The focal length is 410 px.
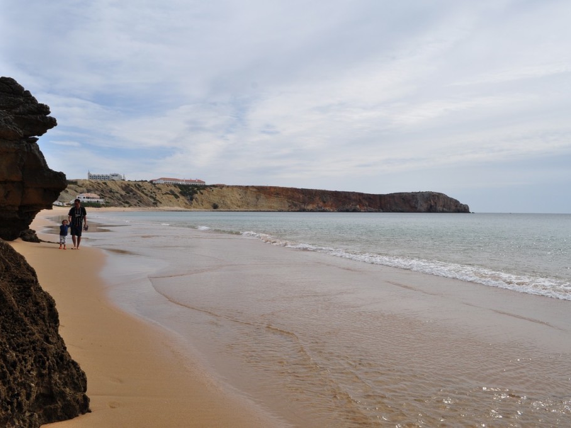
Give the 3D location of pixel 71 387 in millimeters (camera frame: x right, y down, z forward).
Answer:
(-1383, 1122, 2698)

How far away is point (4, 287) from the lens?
256 cm

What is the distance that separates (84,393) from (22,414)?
60 cm

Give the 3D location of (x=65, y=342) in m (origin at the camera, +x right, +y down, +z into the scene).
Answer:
(-2.27, 1.33, 4.31)

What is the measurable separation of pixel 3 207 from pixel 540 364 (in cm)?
1427

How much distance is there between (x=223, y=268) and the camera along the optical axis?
442 inches

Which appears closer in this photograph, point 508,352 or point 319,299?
point 508,352

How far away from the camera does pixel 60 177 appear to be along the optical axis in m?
13.8

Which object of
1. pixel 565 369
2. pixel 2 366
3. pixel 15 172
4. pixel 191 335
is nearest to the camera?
pixel 2 366

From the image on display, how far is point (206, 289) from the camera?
26.8 ft

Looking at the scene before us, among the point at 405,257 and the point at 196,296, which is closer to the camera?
the point at 196,296

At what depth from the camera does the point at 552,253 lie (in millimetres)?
19228

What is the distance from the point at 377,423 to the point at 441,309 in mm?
4296

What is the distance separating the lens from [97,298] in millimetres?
6936

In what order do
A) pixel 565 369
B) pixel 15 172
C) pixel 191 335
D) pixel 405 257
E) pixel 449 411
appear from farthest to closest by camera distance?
1. pixel 405 257
2. pixel 15 172
3. pixel 191 335
4. pixel 565 369
5. pixel 449 411

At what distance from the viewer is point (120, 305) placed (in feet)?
21.6

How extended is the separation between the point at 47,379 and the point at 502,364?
4256 millimetres

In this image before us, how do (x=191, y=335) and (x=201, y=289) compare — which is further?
(x=201, y=289)

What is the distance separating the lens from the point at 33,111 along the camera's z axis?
42.2 ft

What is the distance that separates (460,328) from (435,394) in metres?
2.49

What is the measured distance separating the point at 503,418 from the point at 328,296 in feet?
15.3

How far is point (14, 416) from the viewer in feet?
7.08

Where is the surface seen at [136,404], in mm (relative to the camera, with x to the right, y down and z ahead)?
(-1101, 1407, 3075)
